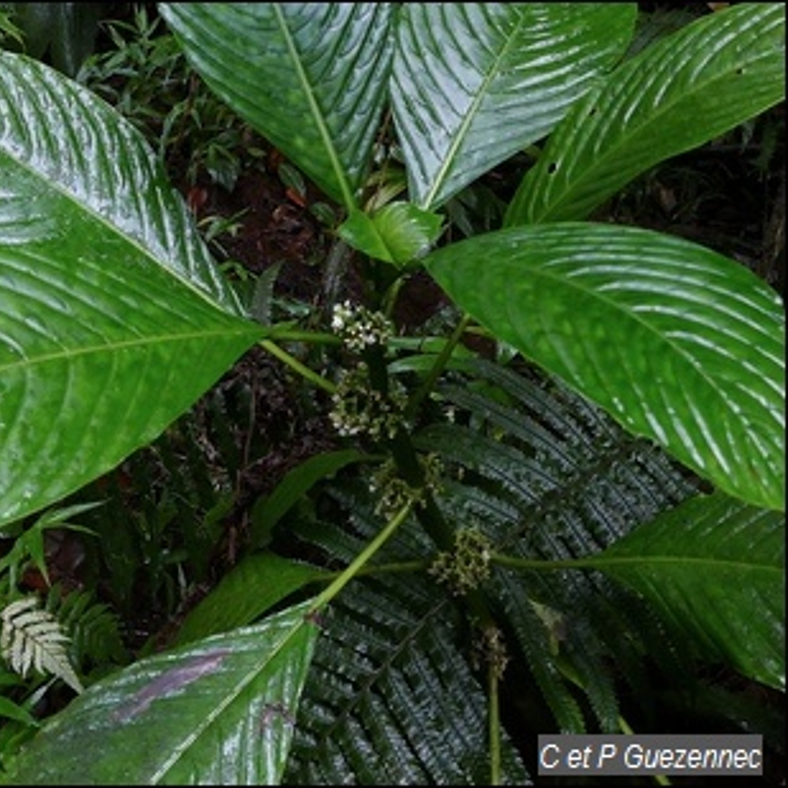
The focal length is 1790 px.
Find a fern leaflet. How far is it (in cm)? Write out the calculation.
Location: (36, 641)
Edge pixels: (8, 605), (75, 689)
Apparent size = √((75 − 8)² + (689 − 605)²) = 107 px
Physical size ≈ 5.6 cm
Distance from the camera = focal length × physical size ÷ apparent size = 1790 × 5.6 ÷ 107 = 93.7 cm
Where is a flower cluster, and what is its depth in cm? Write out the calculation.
Location: (365, 406)
Edge pixels: (335, 391), (399, 424)
Apparent size = √((399 − 335)² + (424 − 391)²) = 72 px
Physical size ≈ 3.5 cm
Distance from the camera = focal length × physical size ÷ apparent size = 1790 × 3.5 ÷ 72 = 87.0 cm
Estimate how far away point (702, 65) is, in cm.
83.8
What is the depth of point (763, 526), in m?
0.855
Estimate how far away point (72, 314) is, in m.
0.768
